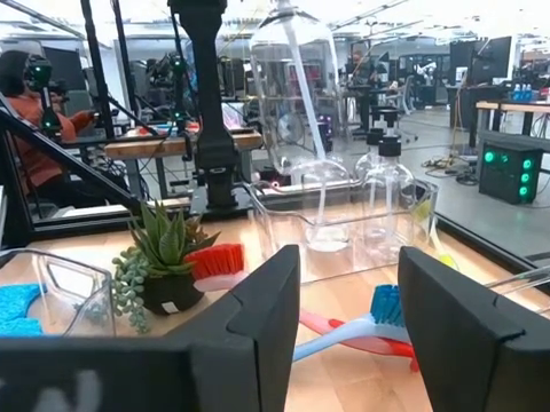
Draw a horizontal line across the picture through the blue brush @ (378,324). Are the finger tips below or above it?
above
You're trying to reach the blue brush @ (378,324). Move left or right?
right
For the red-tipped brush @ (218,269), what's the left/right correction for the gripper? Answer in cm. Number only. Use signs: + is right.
-11.0
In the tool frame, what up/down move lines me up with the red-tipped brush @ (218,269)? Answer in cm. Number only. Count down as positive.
14.7
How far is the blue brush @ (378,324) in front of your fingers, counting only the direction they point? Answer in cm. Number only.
18.2
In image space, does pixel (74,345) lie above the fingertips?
no
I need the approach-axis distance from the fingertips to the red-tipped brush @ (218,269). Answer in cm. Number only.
24.9
